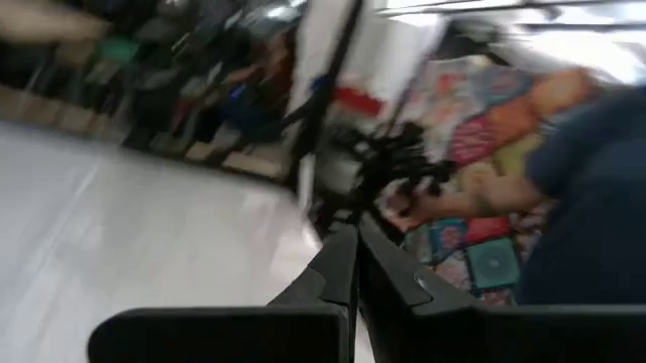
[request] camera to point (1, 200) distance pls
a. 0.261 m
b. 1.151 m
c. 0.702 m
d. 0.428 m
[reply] d.
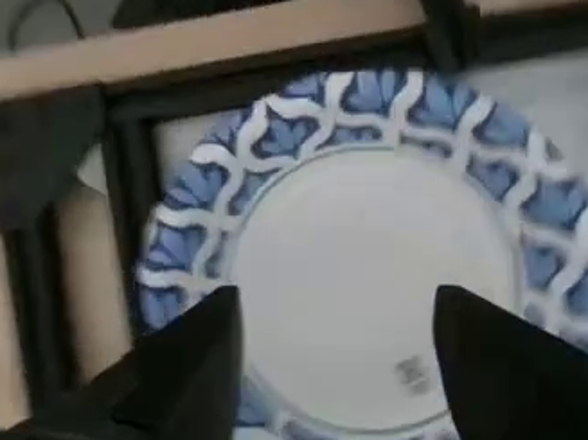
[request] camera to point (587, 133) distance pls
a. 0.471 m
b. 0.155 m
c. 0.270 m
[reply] c.
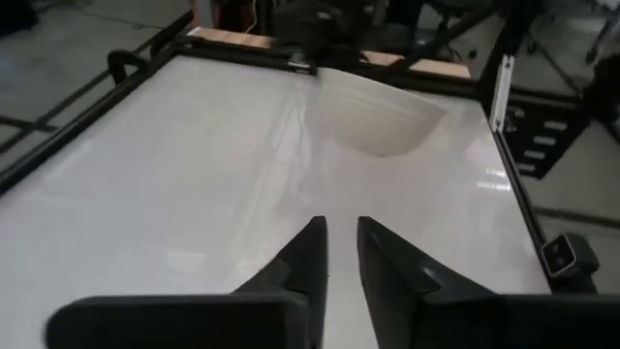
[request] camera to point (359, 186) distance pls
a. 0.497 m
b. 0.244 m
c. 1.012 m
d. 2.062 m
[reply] a.
